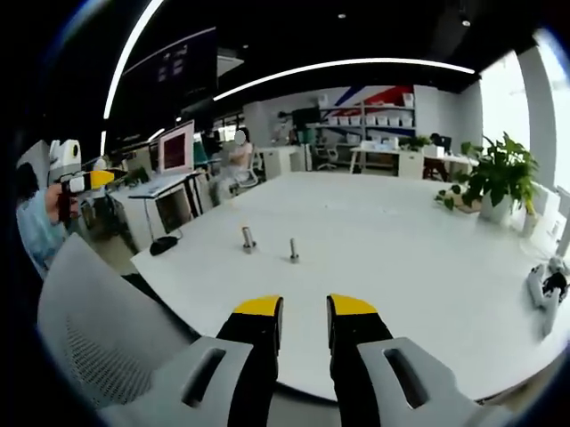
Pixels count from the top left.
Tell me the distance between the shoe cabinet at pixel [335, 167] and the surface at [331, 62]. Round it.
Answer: Not in view
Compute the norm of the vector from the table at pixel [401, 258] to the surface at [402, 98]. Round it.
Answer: 581 centimetres
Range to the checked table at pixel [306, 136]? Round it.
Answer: Can't see any checked table
